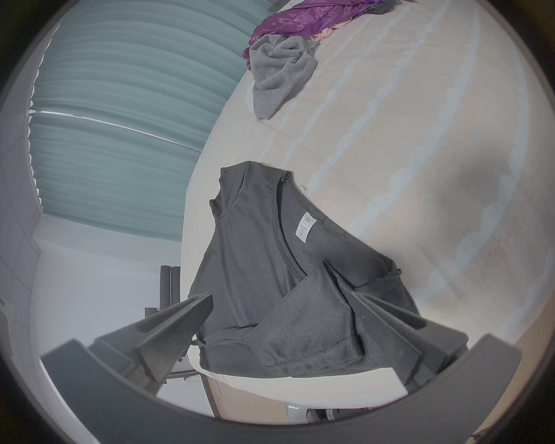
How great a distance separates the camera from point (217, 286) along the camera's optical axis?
1.074ft

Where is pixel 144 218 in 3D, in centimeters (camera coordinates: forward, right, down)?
(169.3, -188.8, -5.6)

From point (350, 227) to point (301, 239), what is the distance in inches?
2.35

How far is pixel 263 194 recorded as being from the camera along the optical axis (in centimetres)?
24.3

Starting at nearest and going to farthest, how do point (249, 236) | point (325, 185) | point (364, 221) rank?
point (364, 221)
point (325, 185)
point (249, 236)

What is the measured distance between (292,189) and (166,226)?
247.6 cm

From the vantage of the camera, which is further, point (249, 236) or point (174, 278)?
point (174, 278)

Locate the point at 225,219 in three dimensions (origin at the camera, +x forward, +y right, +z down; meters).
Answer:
(0.350, -0.126, -0.005)

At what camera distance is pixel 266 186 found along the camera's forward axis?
238 millimetres

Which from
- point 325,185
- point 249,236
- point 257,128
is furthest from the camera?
point 257,128

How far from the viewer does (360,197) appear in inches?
5.13

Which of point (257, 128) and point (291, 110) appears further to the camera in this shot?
point (257, 128)

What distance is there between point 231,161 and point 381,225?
16.66 inches

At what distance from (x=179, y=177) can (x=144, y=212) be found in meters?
0.809

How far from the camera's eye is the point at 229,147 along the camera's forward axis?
1.559 ft

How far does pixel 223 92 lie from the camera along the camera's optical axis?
40.33 inches

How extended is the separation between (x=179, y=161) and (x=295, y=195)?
170.9 cm

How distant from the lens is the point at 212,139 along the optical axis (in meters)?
0.855

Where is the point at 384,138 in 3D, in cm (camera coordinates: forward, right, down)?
(11.6, 10.5, -8.2)

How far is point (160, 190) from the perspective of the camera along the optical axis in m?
1.519

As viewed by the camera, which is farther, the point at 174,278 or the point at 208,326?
the point at 174,278

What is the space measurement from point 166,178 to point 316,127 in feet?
6.130

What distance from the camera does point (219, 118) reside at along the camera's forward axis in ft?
3.145
